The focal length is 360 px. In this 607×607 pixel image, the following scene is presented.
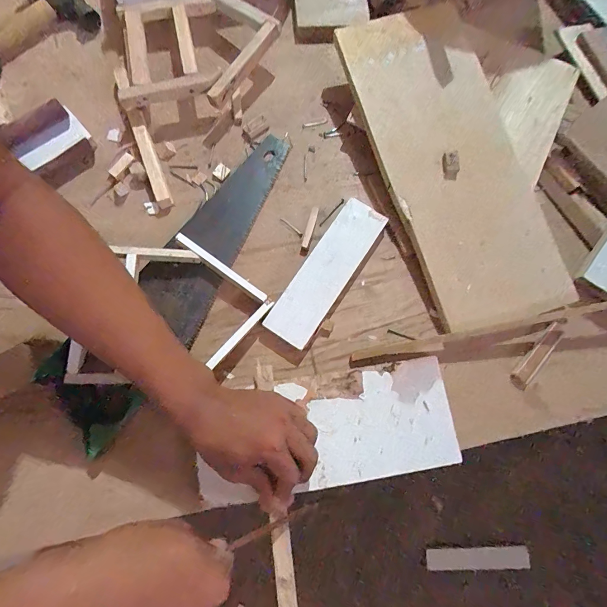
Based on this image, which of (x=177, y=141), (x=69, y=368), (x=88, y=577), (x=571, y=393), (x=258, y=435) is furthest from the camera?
(x=177, y=141)

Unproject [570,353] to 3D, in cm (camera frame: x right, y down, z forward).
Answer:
(34.3, 6.5, 46.9)

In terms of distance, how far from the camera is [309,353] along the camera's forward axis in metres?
0.442

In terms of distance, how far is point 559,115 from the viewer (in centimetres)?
54.7

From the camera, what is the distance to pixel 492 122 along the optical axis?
1.748 ft

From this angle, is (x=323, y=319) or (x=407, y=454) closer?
(x=407, y=454)

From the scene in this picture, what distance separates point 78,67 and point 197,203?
302mm

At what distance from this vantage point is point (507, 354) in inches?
17.91

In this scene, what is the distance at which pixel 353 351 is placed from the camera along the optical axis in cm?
44.0

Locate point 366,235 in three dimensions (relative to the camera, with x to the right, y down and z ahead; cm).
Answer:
(8.1, -8.7, 46.6)

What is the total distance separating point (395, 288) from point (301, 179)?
0.198 meters

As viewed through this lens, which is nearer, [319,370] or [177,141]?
[319,370]

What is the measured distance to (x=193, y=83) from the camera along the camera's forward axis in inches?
19.48

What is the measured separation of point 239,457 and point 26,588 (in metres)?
0.160

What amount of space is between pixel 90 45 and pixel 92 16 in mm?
39

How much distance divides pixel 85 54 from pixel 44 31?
69mm

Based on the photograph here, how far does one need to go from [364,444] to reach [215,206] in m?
0.349

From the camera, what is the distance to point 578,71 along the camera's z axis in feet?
1.808

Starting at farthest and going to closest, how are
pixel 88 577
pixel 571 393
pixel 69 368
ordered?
pixel 571 393, pixel 69 368, pixel 88 577

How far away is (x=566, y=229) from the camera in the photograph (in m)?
0.551

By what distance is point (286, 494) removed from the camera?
362 mm

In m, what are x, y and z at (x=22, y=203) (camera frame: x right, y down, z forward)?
(-0.222, -0.079, 0.288)

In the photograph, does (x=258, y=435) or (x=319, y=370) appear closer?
(x=258, y=435)
